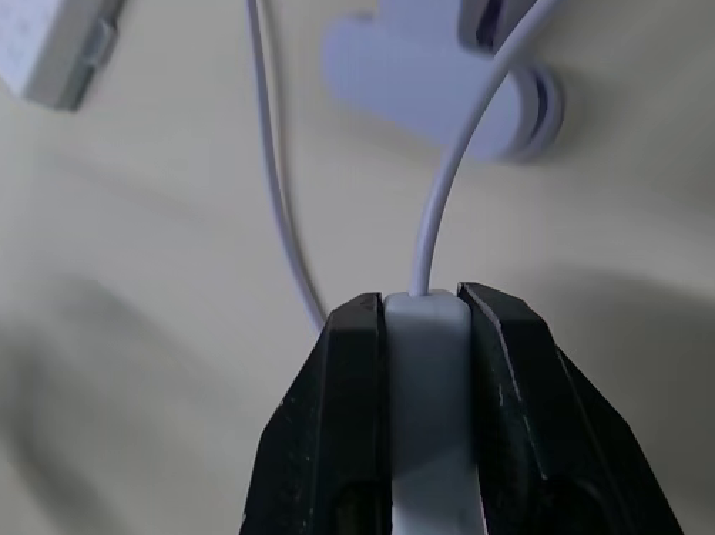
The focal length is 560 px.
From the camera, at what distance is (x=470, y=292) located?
8.9 centimetres

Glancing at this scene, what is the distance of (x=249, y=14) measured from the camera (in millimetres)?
225

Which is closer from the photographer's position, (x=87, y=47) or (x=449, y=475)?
(x=449, y=475)

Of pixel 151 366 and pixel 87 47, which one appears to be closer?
pixel 151 366

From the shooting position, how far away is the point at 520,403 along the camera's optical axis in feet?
0.212

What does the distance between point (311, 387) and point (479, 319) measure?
28 millimetres

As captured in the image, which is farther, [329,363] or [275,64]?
[275,64]

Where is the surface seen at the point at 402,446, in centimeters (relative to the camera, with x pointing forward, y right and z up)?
(7.8, 0.6, -2.5)

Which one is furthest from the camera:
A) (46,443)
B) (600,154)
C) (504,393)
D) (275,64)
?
(46,443)

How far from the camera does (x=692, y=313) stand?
0.112 meters

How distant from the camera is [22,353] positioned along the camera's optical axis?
0.308 m

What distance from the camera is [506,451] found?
0.067 meters

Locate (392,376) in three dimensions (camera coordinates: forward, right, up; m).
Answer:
(0.080, 0.005, -0.015)

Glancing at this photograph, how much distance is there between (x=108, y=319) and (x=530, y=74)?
21.4 cm

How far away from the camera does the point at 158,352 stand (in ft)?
0.755

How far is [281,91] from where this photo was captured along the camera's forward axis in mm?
206

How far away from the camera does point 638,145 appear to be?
12.3 centimetres

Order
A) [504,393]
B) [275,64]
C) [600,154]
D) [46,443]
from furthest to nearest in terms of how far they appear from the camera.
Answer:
1. [46,443]
2. [275,64]
3. [600,154]
4. [504,393]

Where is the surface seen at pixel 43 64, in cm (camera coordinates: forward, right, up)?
(28.0, -15.8, 10.2)

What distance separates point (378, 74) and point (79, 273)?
203 mm

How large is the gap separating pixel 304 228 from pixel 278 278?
0.019 m

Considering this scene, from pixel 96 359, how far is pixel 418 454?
22.4 centimetres

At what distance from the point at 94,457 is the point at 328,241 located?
0.506 feet
